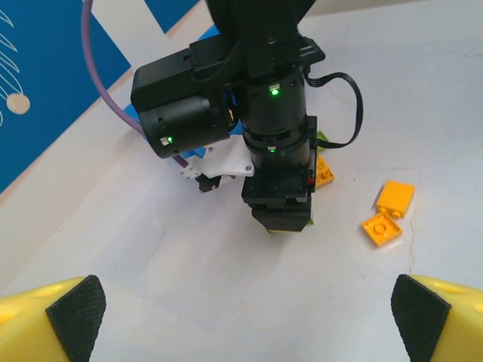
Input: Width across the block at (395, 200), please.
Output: 33 millimeters.
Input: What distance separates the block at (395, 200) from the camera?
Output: 347 millimeters.
